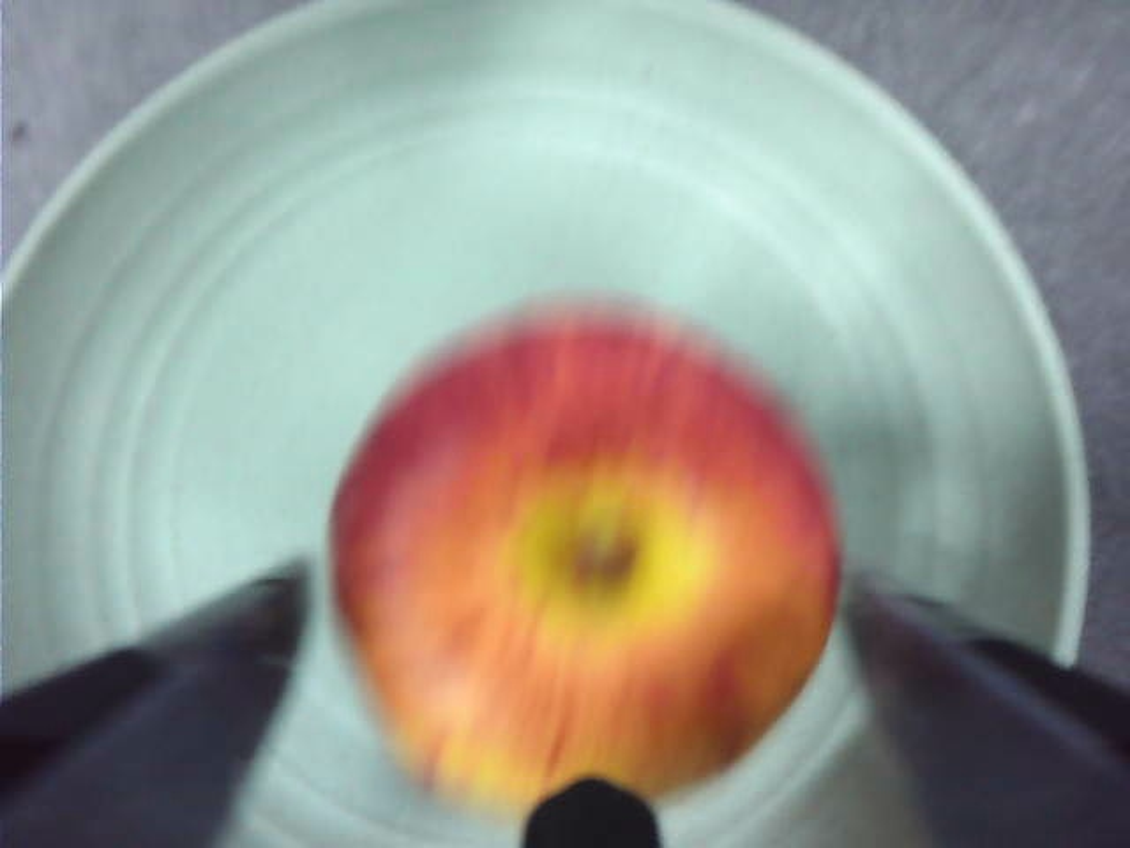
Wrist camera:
(1) What's the grasp width for the apple?
Solution: 6 centimetres
(2) How far does the green plate at pixel (378, 175) sit from the apple at pixel (587, 564)?
Solution: 13 centimetres
